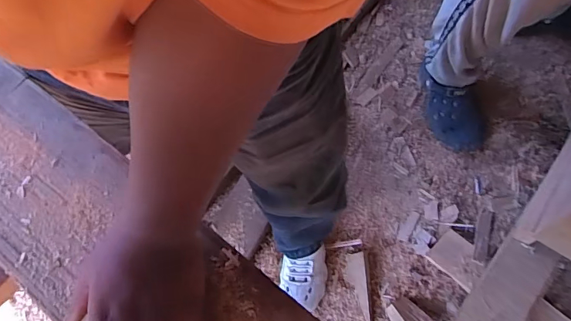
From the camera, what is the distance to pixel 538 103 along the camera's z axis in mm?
1240

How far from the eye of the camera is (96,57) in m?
0.25

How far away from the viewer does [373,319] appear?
3.585 ft

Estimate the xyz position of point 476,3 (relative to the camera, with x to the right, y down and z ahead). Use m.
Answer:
(0.350, -0.287, 0.836)

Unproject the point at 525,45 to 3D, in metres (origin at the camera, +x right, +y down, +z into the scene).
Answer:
(0.705, -0.337, 1.335)

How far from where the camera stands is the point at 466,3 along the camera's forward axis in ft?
2.83

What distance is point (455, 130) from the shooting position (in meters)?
1.18

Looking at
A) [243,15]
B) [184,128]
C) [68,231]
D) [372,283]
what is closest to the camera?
[243,15]

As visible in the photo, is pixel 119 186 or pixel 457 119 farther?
pixel 457 119

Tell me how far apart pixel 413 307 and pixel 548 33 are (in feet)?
2.88

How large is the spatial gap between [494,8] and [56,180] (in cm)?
75.9

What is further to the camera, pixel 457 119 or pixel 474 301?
pixel 457 119

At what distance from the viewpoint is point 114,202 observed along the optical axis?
17.24 inches

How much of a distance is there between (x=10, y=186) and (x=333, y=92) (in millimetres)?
355

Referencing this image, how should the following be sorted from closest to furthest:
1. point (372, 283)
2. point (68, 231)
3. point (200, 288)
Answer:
point (200, 288), point (68, 231), point (372, 283)

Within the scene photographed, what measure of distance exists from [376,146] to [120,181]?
89.4cm

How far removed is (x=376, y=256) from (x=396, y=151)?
292 millimetres

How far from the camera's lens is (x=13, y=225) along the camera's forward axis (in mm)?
431

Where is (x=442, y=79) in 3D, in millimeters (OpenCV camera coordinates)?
(397, -203, 1144)

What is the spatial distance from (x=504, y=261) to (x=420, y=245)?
0.20 meters

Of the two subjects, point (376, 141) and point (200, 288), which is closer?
point (200, 288)

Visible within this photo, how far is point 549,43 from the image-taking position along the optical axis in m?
1.30

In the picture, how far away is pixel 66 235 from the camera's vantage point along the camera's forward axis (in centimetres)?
42.6
